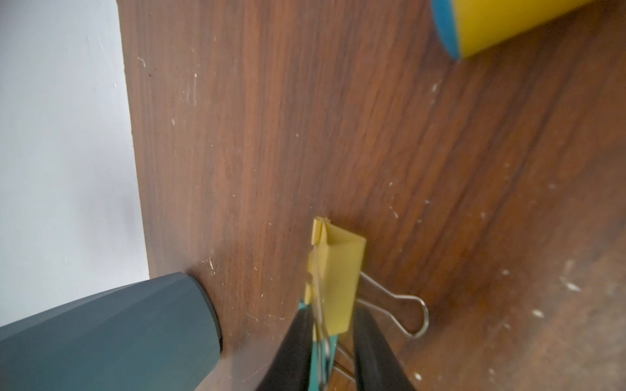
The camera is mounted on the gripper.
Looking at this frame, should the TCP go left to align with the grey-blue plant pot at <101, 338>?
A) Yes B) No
A

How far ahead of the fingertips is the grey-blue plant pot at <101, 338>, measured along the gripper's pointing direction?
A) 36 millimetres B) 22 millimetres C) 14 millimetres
A

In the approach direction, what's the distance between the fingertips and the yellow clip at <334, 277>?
10 millimetres

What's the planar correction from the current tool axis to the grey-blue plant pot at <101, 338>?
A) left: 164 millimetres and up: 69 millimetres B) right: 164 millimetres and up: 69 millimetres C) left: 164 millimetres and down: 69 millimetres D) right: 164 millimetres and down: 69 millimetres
C

